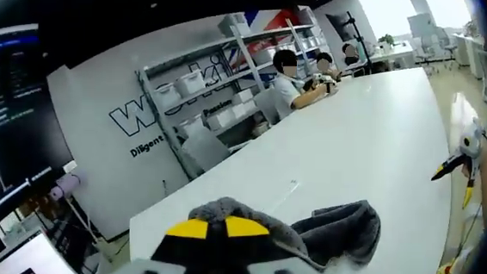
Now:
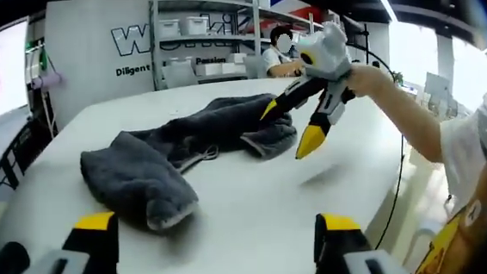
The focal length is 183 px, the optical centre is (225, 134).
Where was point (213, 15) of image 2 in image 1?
[201, 62]
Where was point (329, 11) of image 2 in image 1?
[299, 7]
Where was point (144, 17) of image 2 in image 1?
[136, 90]
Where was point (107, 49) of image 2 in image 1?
[114, 134]
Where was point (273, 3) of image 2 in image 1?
[250, 25]
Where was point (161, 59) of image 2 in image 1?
[170, 125]
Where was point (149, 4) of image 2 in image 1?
[136, 75]
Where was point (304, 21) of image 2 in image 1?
[285, 30]
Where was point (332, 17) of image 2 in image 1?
[305, 12]
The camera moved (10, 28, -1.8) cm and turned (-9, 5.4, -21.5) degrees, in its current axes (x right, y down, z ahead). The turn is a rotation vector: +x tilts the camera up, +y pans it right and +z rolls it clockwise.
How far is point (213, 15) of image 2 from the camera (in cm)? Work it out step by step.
Same point in image 1: (201, 62)
Lens distortion: too large to triangulate
Depth ~ 257.3 cm
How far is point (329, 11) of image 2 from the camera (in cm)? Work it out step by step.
Same point in image 1: (299, 7)
Lens distortion: too large to triangulate
Depth ~ 372.3 cm
